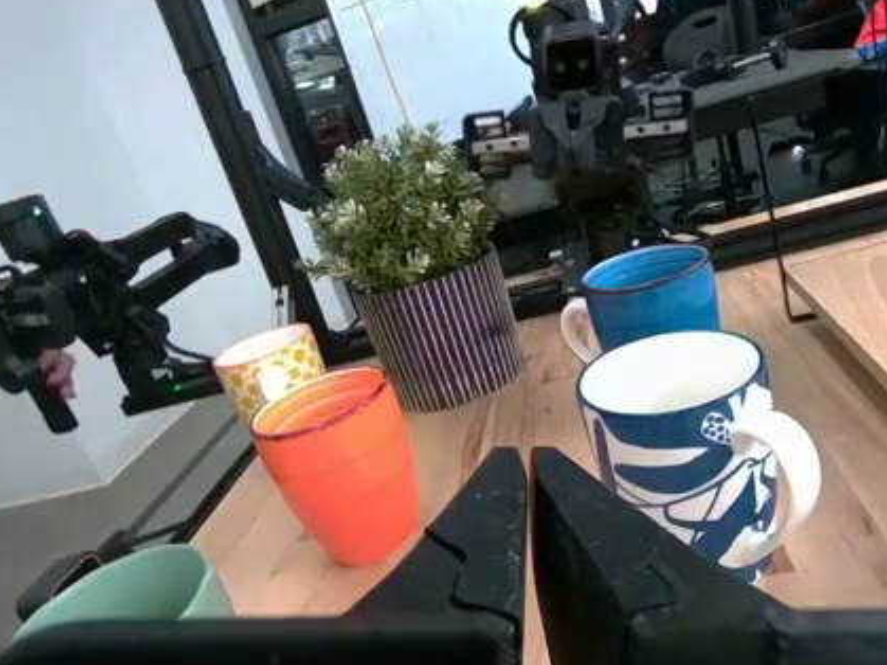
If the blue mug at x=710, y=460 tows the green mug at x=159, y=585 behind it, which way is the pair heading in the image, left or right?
Right.
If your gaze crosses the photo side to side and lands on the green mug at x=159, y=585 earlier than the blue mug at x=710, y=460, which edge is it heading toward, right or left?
Right.
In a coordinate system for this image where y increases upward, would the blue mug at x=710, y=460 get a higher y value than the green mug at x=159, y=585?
Yes.
